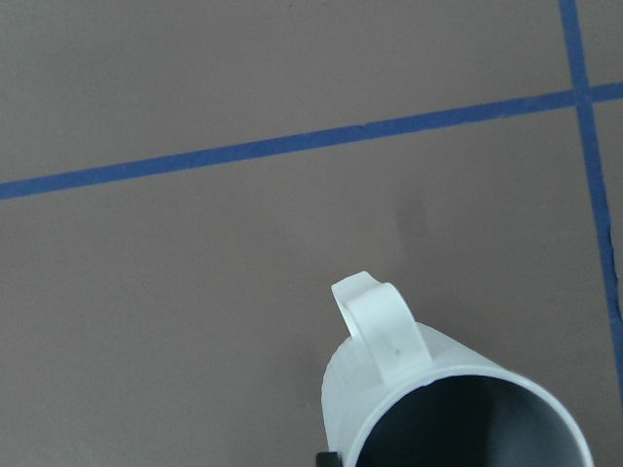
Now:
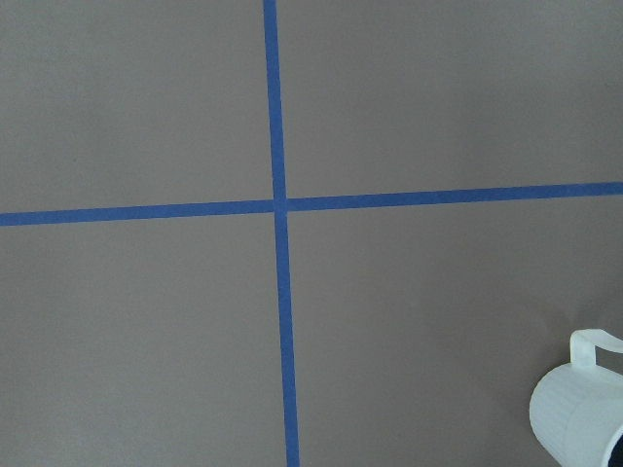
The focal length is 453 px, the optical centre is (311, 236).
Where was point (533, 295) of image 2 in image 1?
[261, 280]
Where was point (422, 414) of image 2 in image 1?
[142, 443]
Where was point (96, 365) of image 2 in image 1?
out of view
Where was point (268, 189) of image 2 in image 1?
out of view
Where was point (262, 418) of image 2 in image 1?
out of view
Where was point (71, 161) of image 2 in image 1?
out of view
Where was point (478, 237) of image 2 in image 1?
[183, 216]
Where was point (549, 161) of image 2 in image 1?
[261, 108]
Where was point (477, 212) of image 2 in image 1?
[178, 184]
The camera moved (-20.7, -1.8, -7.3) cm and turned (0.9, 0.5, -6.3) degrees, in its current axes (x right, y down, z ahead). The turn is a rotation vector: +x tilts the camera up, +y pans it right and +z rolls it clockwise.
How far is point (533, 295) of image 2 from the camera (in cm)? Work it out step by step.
Match in image 1: (261, 280)
Lens distortion: small
Without the rotation = (261, 280) rotated by (-0.9, -0.5, 6.3) degrees = (252, 281)
Disparity in x = 252 - 533 = -281 px
Pixels from centre = 252 - 311 = -59 px
Depth = (focal length × move right - pixels from centre × move ahead) / disparity = (453 × (-20.7) - (-59) × (-7.3)) / (-281) = (-9377.1 - 430.7) / (-281) = -9807.8 / (-281) = 34.9 cm
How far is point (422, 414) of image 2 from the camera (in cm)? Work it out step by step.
Match in image 1: (142, 443)
Lens distortion: small
Without the rotation = (142, 443) rotated by (-0.9, -0.5, 6.3) degrees = (114, 432)
Disparity in x = 114 - 422 = -308 px
Pixels from centre = 114 - 311 = -197 px
Depth = (focal length × move right - pixels from centre × move ahead) / disparity = (453 × (-20.7) - (-197) × (-7.3)) / (-308) = (-9377.1 - 1438.1) / (-308) = -10815.2 / (-308) = 35.1 cm
